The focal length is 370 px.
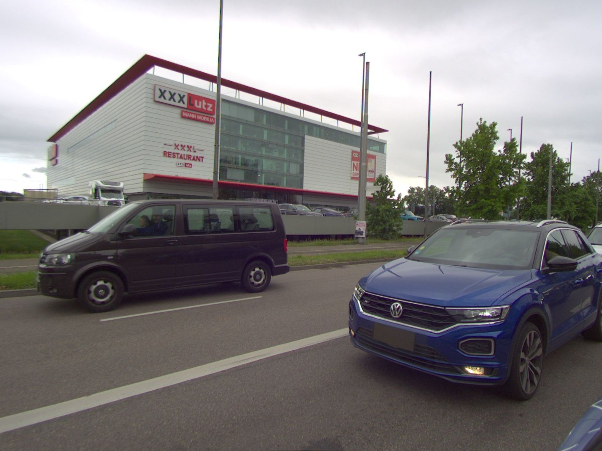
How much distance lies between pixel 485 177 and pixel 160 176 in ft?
173

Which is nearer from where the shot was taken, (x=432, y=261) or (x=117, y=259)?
(x=432, y=261)

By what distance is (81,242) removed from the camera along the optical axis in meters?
6.17

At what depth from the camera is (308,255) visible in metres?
14.0

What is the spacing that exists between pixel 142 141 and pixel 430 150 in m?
58.9

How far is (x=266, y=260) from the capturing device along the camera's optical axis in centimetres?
841

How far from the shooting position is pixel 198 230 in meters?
8.99

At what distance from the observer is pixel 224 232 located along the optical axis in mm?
7635

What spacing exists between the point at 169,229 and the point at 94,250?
1.33 m

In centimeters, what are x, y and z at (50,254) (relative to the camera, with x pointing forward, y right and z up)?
(616, -411, -45)

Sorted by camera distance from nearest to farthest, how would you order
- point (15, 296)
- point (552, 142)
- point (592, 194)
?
point (15, 296) < point (552, 142) < point (592, 194)

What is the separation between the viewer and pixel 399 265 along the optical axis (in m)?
4.16

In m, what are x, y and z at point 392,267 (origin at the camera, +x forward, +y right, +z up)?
(4.33, 1.06, -0.47)

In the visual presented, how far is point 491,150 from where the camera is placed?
106 feet

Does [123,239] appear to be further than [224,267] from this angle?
No

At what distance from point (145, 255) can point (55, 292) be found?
4.72 feet

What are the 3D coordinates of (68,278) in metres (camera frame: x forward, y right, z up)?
(6.07, -3.75, -0.82)

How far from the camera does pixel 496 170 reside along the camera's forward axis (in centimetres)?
3174

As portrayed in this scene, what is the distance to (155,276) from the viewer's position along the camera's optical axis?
22.3 feet

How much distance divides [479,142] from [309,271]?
1083 inches

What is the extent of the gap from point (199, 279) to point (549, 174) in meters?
46.5

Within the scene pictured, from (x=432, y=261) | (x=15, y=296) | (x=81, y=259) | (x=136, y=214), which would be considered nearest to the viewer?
(x=432, y=261)

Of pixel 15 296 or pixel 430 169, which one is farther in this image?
pixel 430 169
